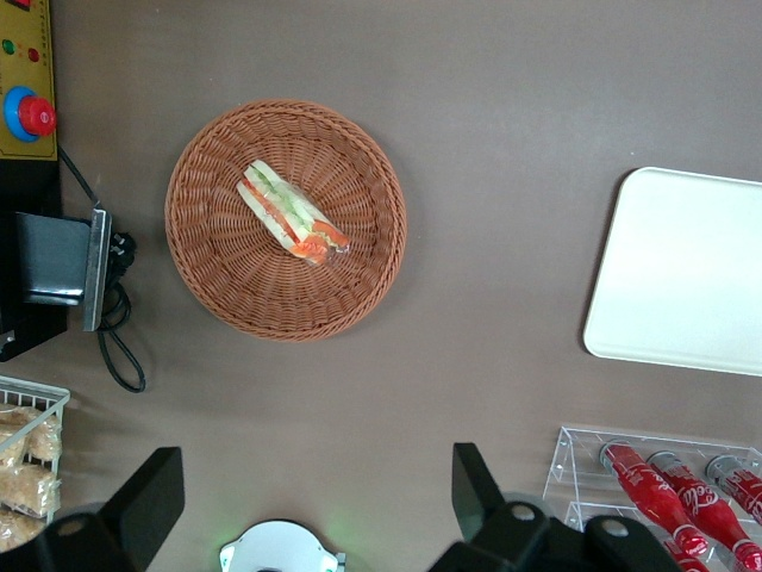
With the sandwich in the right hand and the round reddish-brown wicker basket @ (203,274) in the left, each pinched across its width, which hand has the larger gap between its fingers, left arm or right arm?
left arm
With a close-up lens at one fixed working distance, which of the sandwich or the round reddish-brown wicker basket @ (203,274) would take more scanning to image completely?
the round reddish-brown wicker basket
